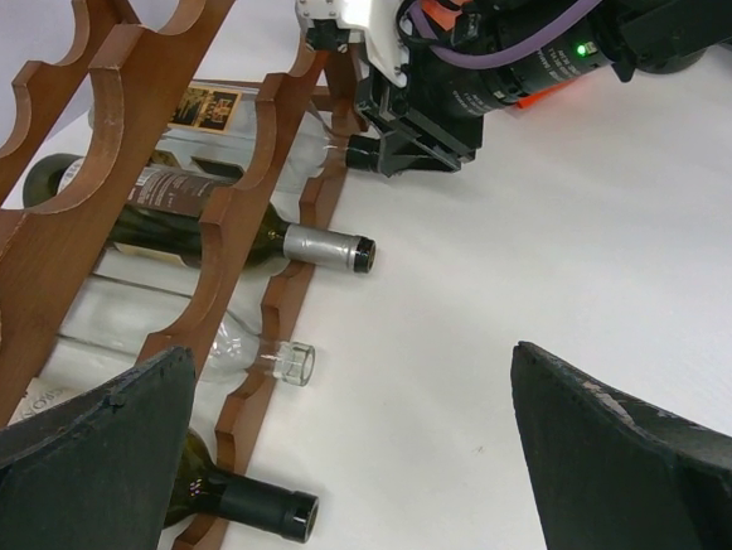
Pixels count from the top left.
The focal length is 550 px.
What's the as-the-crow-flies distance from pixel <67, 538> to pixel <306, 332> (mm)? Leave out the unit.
355

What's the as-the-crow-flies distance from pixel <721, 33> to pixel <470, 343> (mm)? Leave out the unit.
242

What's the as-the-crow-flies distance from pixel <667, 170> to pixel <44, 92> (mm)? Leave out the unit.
500

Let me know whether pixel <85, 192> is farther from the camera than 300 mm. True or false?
false

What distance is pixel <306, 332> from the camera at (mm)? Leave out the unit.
435

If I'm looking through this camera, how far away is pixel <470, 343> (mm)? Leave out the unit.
409

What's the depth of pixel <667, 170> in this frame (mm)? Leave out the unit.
455

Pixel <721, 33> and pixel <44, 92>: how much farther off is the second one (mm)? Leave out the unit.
162

